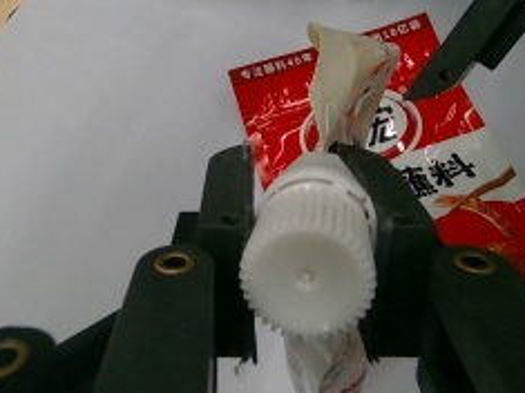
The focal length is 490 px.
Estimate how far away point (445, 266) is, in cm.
7.1
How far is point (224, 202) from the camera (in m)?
0.09
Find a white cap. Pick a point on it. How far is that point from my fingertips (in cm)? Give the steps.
Where the fingertips would meet: pixel (285, 190), depth ≈ 11.4 cm
White cap: pixel (307, 262), depth ≈ 7.4 cm
Forward = object depth − fingertip depth = 7.4 − 11.4 = -4.0 cm
Right of the fingertips ≈ 0.0 cm
Down from the fingertips ≈ 0.8 cm
Distance = √(forward² + right² + down²) = √((-4.0)² + 0.0² + 0.8²) = 4.1 cm
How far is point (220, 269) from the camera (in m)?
0.08
